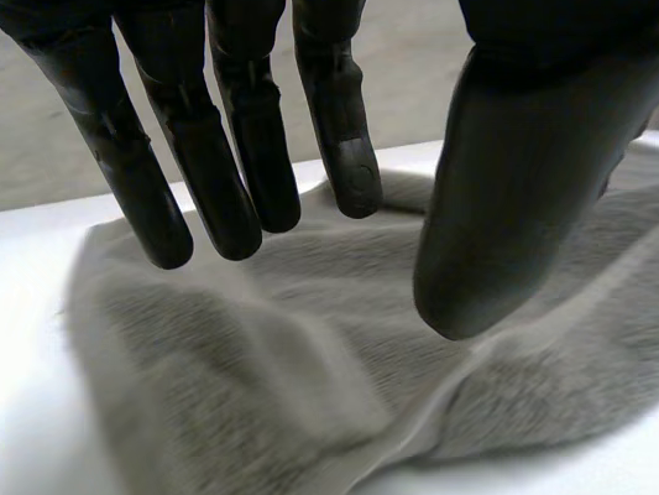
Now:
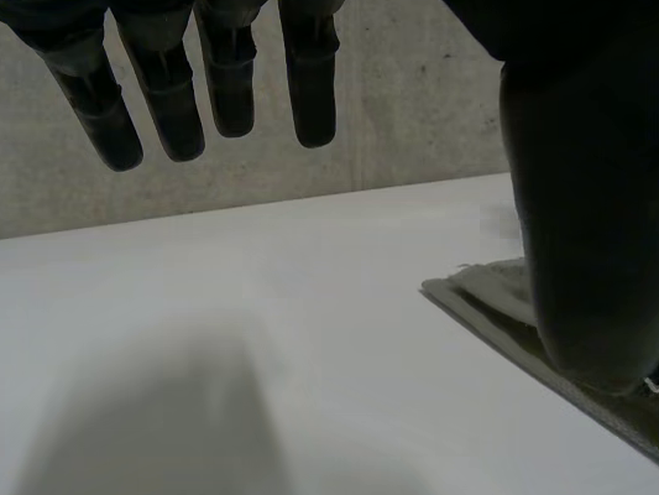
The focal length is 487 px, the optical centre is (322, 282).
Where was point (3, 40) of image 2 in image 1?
out of view
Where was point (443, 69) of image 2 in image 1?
out of view
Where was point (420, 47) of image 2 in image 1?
out of view
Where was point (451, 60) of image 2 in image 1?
out of view
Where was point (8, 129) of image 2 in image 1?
out of view
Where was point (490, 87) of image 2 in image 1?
out of view
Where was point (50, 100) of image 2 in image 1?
out of view
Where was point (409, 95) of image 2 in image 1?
out of view
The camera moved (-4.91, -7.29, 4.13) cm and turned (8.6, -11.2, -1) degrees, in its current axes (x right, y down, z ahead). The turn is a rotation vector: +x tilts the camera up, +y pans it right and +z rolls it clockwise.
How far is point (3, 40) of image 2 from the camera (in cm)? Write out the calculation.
Same point in image 1: out of view, so can't triangulate
Depth ≈ 48.8 cm
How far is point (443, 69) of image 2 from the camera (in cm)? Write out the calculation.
Same point in image 1: out of view, so can't triangulate
Depth ≈ 64.9 cm
